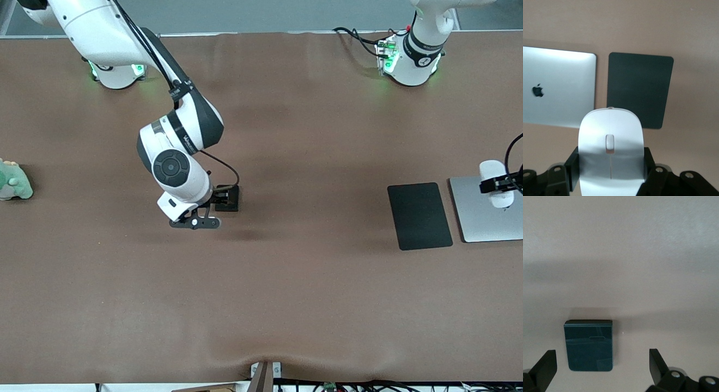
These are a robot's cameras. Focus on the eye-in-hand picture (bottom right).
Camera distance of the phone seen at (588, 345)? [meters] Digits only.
0.233

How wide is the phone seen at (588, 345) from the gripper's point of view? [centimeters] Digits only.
6.8

